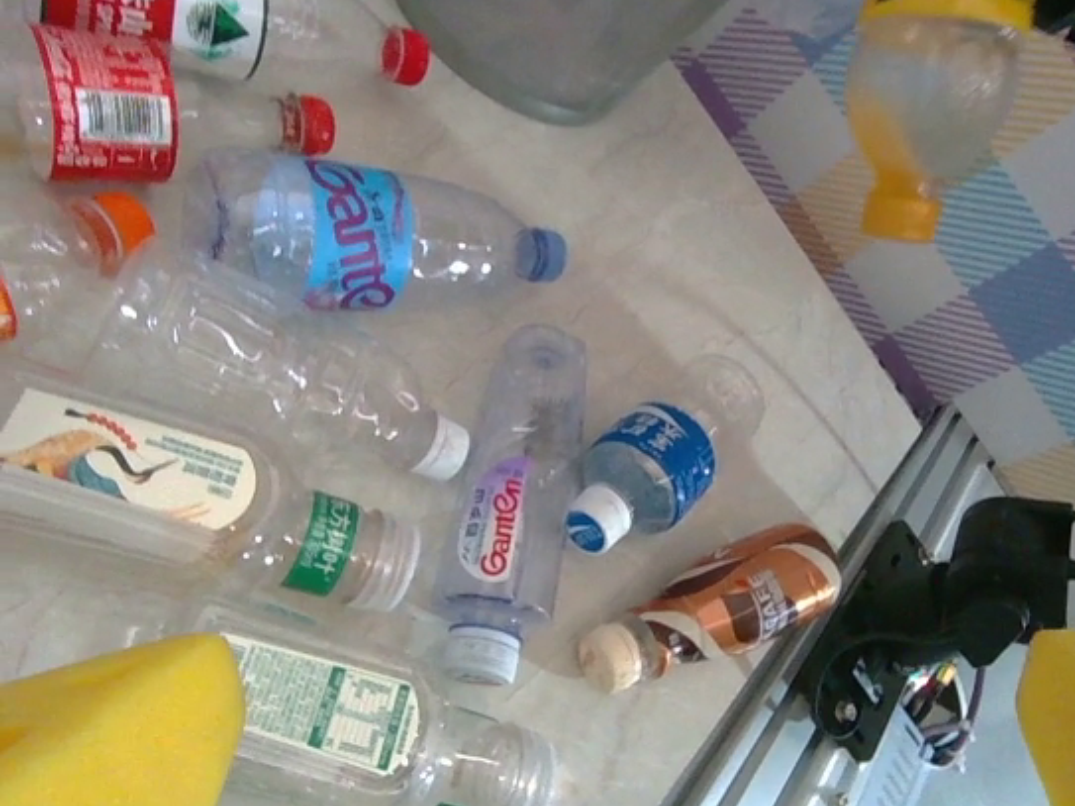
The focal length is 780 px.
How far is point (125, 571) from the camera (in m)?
0.29
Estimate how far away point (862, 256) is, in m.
0.79
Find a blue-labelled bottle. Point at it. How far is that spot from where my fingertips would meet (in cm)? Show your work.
Where the fingertips would meet: at (629, 675), depth ≈ 9.3 cm
Blue-labelled bottle: at (648, 468), depth ≈ 40.7 cm
Ahead = object depth - fingertip depth = 40.7 - 9.3 = 31.4 cm
Right of the fingertips ≈ 1.3 cm
Down from the fingertips ≈ 1.0 cm
Total distance = √(ahead² + right² + down²) = √(31.4² + 1.3² + 1.0²) = 31.4 cm
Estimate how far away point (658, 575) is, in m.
0.46
